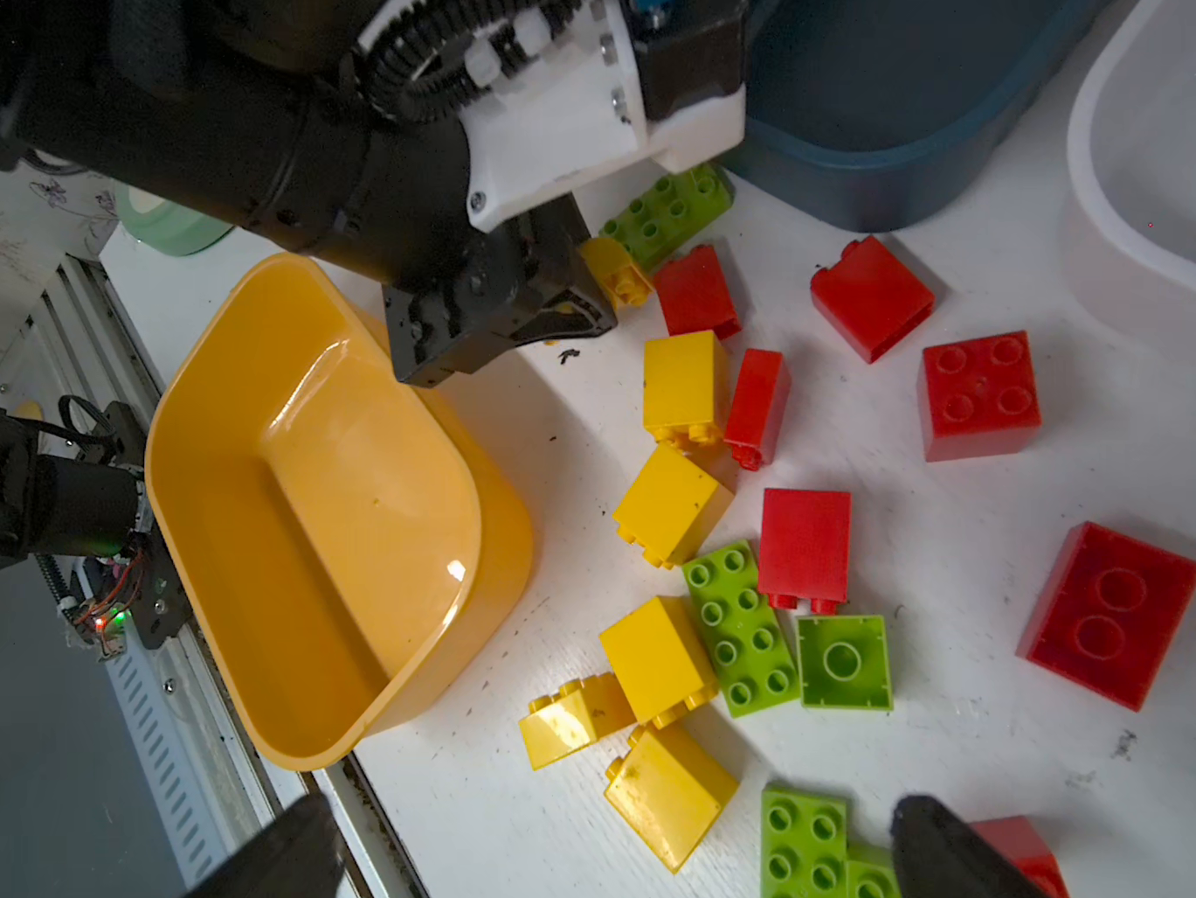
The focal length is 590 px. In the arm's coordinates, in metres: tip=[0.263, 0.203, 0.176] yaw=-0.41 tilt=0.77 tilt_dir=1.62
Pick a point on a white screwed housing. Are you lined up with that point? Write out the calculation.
White screwed housing: at (578, 123)
Where the gripper would land if lowered vertically: (759, 705)
Offset right in the picture ≈ -0.024 m
Offset up in the picture ≈ 0.163 m
Picture right, in the arm's axes = (cos(yaw), sin(yaw)) = (cos(-0.41), sin(-0.41)) = (0.917, -0.399)
Picture up, in the arm's axes = (-sin(yaw), cos(yaw)) = (0.399, 0.917)
Move = offset right × picture right + offset up × picture up = -0.024 × (0.917, -0.399) + 0.163 × (0.399, 0.917) = (0.043, 0.159) m
Goal = tip + move = (0.263, 0.203) + (0.043, 0.159) = (0.306, 0.362) m
Distance to move = √(0.043² + 0.159²) = 0.165 m
Lined up (within 0.02 m)? 0.165 ≥ 0.02, so no
